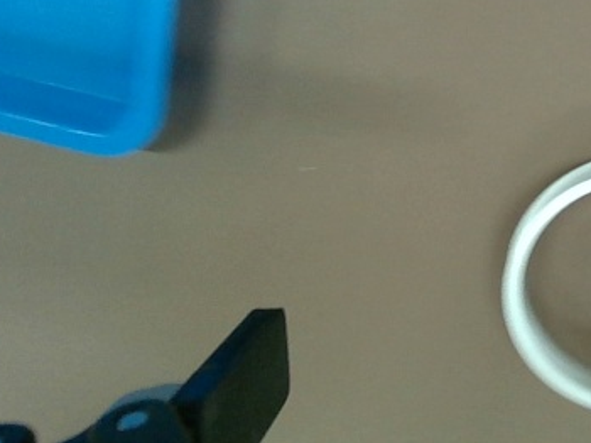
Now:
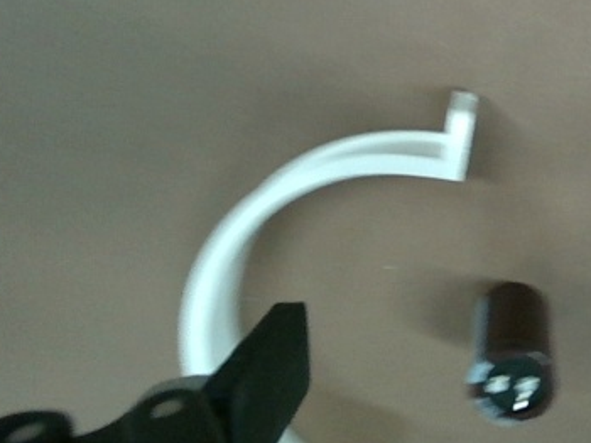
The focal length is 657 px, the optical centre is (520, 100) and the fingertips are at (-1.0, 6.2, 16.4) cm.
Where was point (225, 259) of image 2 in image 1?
[521, 264]
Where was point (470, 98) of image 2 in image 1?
out of view
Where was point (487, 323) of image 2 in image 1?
out of view
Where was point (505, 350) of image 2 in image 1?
out of view
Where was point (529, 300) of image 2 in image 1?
out of view
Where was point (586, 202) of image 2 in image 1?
out of view
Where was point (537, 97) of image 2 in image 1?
out of view
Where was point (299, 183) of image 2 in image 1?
[557, 204]
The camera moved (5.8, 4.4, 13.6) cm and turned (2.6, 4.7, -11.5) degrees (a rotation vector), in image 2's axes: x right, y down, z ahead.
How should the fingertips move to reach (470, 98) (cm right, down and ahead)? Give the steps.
Same point in image 1: out of view, so can't triangulate
Depth ≈ 23.4 cm
Right of the camera = (x − centre x) × depth / focal length = (470 − 520) × 23.4 / 657 = -1.8 cm
Down from the camera = (y − centre y) × depth / focal length = (98 − 100) × 23.4 / 657 = -0.1 cm
Offset = (right, down, depth) − fingertips = (-1.8, -0.1, 23.4) − (-1.0, 6.2, 16.4) = (-0.8, -6.3, 7.0) cm
Would the fingertips close on that exact spot? no
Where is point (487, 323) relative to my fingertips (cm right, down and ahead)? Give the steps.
Same point in image 1: out of view, so can't triangulate
Depth ≈ 23.2 cm
Right of the camera = (x − centre x) × depth / focal length = (487 − 520) × 23.2 / 657 = -1.2 cm
Down from the camera = (y − centre y) × depth / focal length = (323 − 100) × 23.2 / 657 = 7.9 cm
Offset = (right, down, depth) − fingertips = (-1.2, 7.9, 23.2) − (-1.0, 6.2, 16.4) = (-0.2, 1.7, 6.8) cm
Would the fingertips close on that exact spot? no
